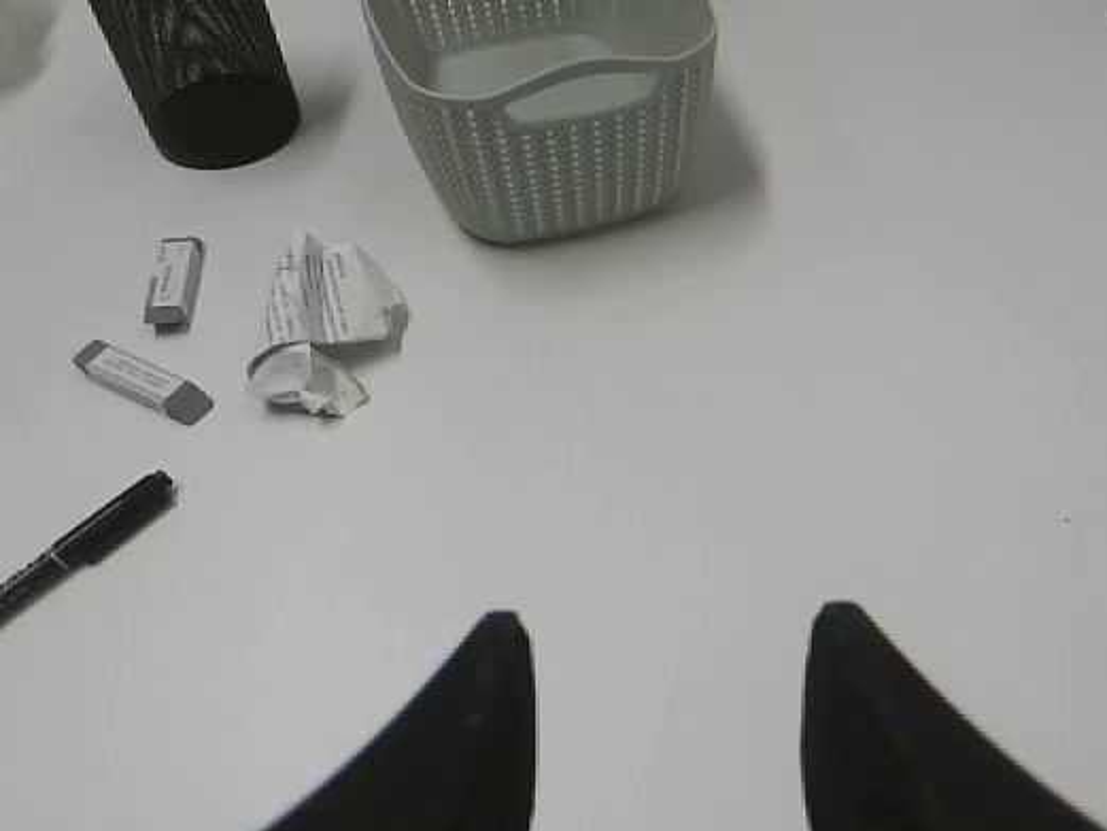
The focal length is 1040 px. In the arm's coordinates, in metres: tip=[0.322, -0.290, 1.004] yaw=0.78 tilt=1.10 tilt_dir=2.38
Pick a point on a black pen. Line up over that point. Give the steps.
Black pen: at (100, 532)
Going straight down, the gripper lands: below the picture
Gap right in the picture ~ -0.222 m
Gap up in the picture ~ 0.178 m
Picture right, in the arm's axes = (cos(yaw), sin(yaw)) = (cos(0.78), sin(0.78)) = (0.711, 0.703)
Picture up, in the arm's axes = (-sin(yaw), cos(yaw)) = (-0.703, 0.711)
Move = gap right * picture right + gap up * picture up = -0.222 * (0.711, 0.703) + 0.178 * (-0.703, 0.711) = (-0.283, -0.030) m
Target = tip + move = (0.322, -0.290) + (-0.283, -0.030) = (0.039, -0.320) m
Distance to move = sqrt((-0.283)**2 + (-0.030)**2) = 0.285 m
Lined up before moving (within 0.02 m)? 0.285 >= 0.02, so no
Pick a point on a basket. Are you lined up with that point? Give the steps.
Basket: at (549, 115)
Going straight down, the gripper lands: below the picture
Gap right in the picture ~ -0.059 m
Gap up in the picture ~ 0.375 m
Picture right, in the arm's axes = (cos(yaw), sin(yaw)) = (cos(0.78), sin(0.78)) = (0.711, 0.703)
Picture up, in the arm's axes = (-sin(yaw), cos(yaw)) = (-0.703, 0.711)
Move = gap right * picture right + gap up * picture up = -0.059 * (0.711, 0.703) + 0.375 * (-0.703, 0.711) = (-0.306, 0.225) m
Target = tip + move = (0.322, -0.290) + (-0.306, 0.225) = (0.016, -0.065) m
Distance to move = sqrt((-0.306)**2 + 0.225**2) = 0.380 m
Lined up (within 0.02 m)? 0.380 >= 0.02, so no
